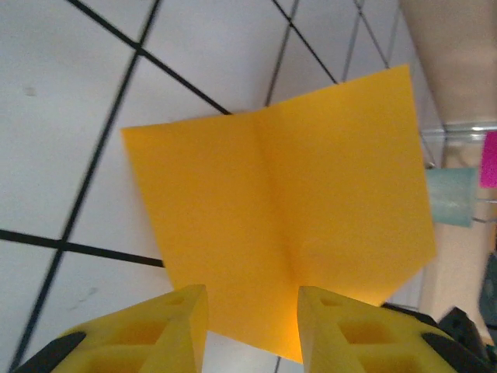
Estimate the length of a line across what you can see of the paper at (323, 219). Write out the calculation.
Physical size ≈ 14.4 cm
Opposite edges: (163, 256), (427, 196)
Size in pixels = sqrt((427 - 163)^2 + (256 - 196)^2) = 271 px
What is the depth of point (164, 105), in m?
0.17
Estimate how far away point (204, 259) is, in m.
0.18
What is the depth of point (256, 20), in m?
0.21
